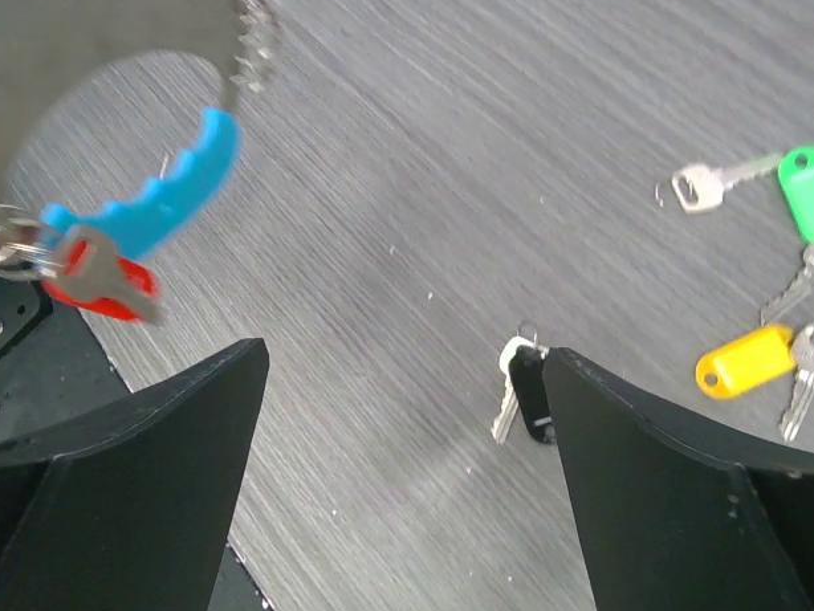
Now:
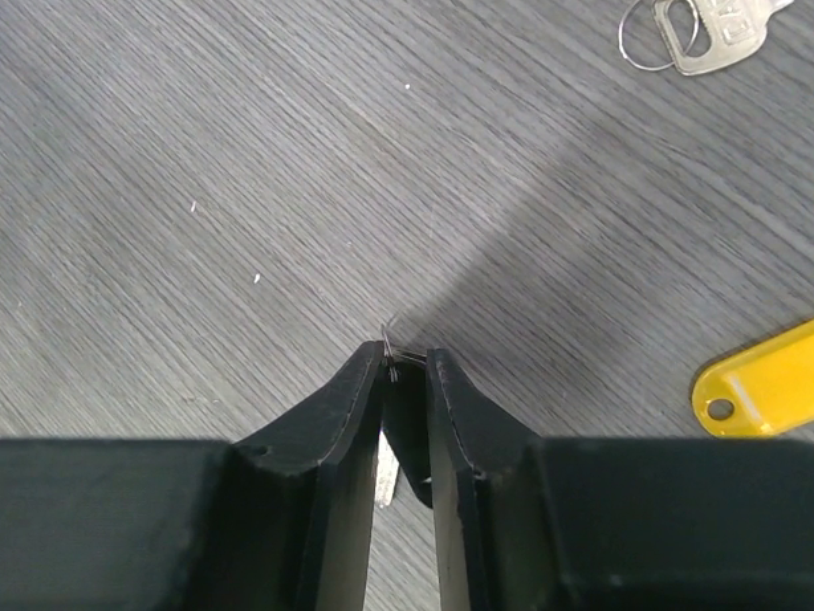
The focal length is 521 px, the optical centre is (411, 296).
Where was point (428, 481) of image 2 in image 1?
[536, 427]
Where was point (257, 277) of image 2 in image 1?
[432, 296]
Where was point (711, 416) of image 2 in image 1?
[706, 383]
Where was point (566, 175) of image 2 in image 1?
[627, 253]
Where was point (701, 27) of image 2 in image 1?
[694, 191]
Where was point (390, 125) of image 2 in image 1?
[530, 218]
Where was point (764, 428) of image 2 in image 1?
[733, 390]
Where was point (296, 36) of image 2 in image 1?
[478, 167]
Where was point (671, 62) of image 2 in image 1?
[679, 205]
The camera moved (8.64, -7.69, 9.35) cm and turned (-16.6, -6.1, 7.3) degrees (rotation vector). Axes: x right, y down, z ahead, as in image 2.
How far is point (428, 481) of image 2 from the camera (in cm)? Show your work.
Same point in image 1: (536, 427)
Lens distortion: small
With the camera's turn undone = (536, 427) rotated by (16.6, 6.1, -7.3) degrees = (599, 255)
Parallax in y = 255 - 481 = -226 px
Pixels from centre = 255 - 296 = -41 px
Depth = (focal length * move down - pixels from centre * move ahead) / parallax = (521 * (-7.69) - (-41) * 9.35) / (-226) = (-4006.49 - (-383.35)) / (-226) = -3623.14 / (-226) = 16.0 cm
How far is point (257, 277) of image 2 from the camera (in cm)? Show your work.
Same point in image 1: (432, 296)
Lens distortion: small
With the camera's turn undone = (432, 296) rotated by (16.6, 6.1, -7.3) degrees = (480, 134)
Parallax in x = 480 - 257 = 223 px
Pixels from centre = 480 - 411 = 69 px
Depth = (focal length * move right - pixels from centre * move ahead) / parallax = (521 * 8.64 - 69 * 9.35) / 223 = (4501.44 - 645.15) / 223 = 3856.29 / 223 = 17.3 cm
